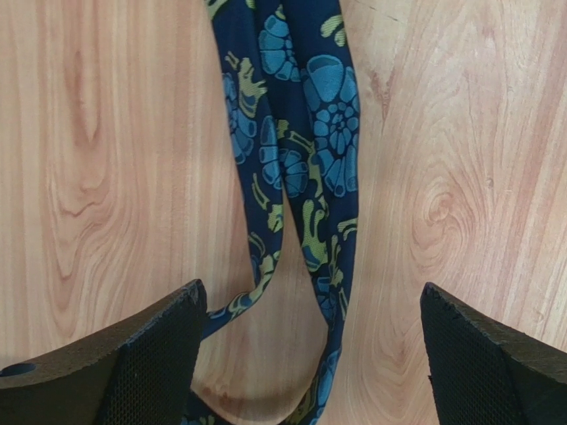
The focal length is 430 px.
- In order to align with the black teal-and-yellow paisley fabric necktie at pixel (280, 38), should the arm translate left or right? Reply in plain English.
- Going by the photo, left.
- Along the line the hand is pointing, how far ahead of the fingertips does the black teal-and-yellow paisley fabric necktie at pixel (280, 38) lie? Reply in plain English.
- About 12.0 centimeters along the axis.
